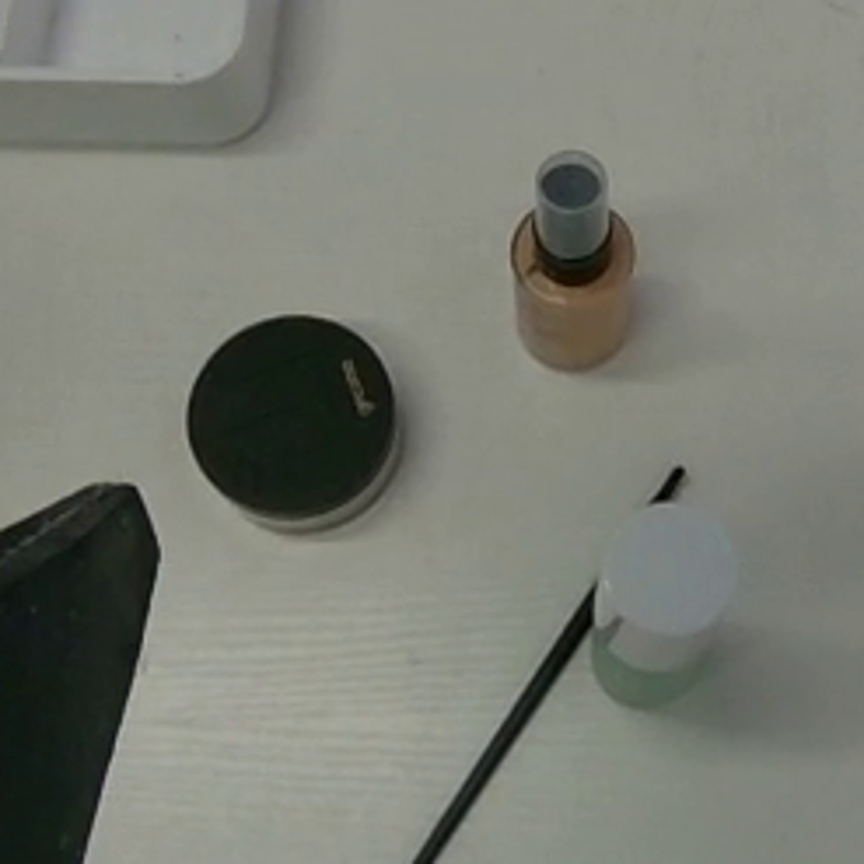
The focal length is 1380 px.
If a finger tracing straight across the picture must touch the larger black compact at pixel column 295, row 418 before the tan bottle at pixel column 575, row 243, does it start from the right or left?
left
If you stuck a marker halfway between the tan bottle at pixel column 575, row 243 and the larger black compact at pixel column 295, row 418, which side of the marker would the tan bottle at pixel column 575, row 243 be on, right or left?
right
